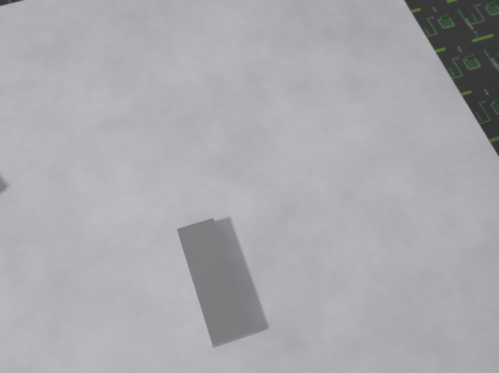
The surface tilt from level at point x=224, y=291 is 0 deg.
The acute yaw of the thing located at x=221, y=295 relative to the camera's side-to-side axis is 71 deg.
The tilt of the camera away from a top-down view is 26 deg.
